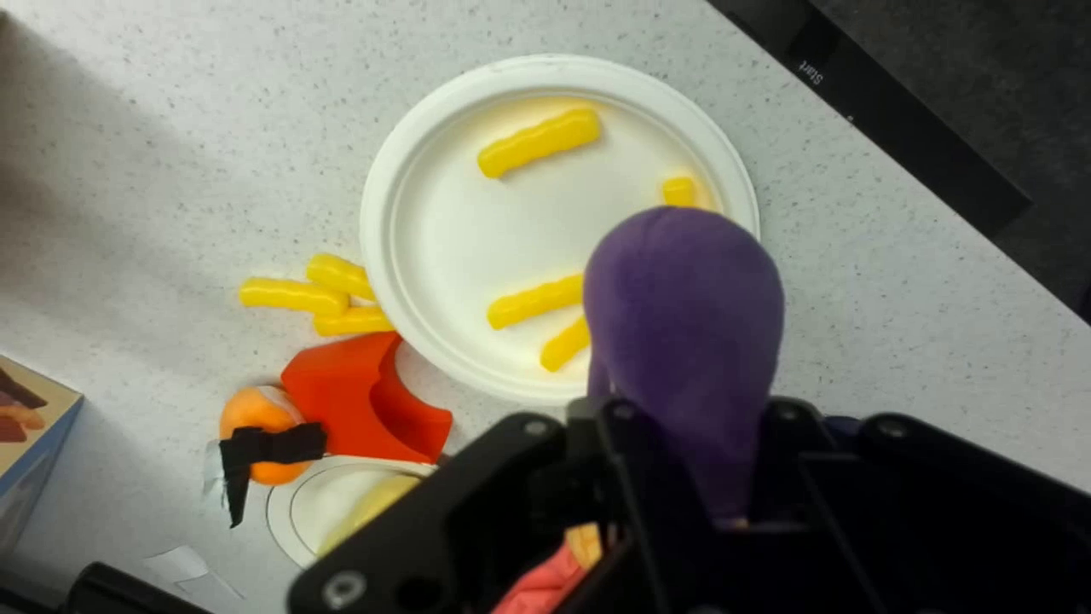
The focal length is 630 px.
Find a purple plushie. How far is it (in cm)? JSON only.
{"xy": [684, 295], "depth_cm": 13.0}
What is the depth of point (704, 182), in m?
0.265
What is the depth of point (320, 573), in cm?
8.5
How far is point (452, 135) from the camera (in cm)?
26.5
